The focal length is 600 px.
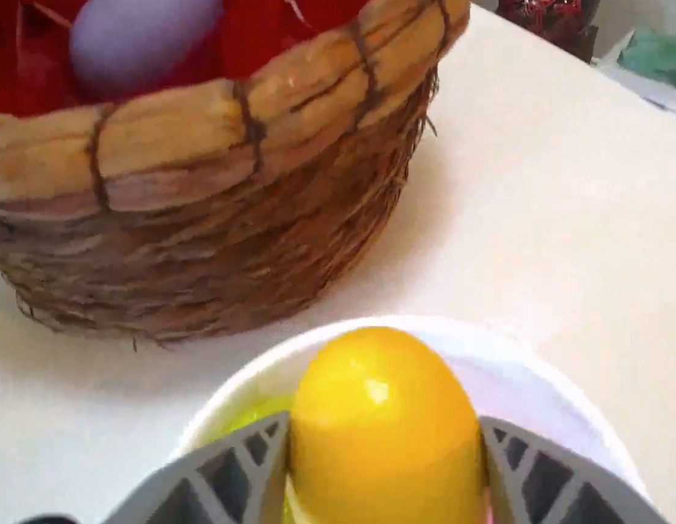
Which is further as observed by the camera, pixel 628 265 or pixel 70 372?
pixel 628 265

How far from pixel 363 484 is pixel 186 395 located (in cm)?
14.3

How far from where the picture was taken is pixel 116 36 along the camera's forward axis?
0.182 metres

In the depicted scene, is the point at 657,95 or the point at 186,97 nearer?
the point at 186,97

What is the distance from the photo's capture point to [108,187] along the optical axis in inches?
6.06

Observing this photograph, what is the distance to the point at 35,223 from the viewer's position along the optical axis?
17.1 centimetres

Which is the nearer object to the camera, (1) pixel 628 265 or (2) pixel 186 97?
(2) pixel 186 97

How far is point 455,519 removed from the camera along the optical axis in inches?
4.49

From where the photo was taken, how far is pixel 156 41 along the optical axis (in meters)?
0.183

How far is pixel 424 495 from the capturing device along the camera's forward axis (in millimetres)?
110

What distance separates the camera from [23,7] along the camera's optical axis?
0.222 m

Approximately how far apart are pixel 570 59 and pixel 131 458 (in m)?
0.343

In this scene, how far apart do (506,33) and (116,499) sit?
0.360 meters

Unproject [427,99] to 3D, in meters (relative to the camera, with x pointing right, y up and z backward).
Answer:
(0.033, 0.063, -0.224)

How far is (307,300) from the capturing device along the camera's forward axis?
0.247 meters

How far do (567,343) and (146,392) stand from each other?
17.5 cm

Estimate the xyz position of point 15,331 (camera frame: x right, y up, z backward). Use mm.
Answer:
(-142, -30, -258)

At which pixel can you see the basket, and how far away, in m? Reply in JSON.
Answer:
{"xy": [207, 207], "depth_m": 0.173}

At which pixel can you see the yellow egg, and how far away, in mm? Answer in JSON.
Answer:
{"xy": [390, 459], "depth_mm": 108}
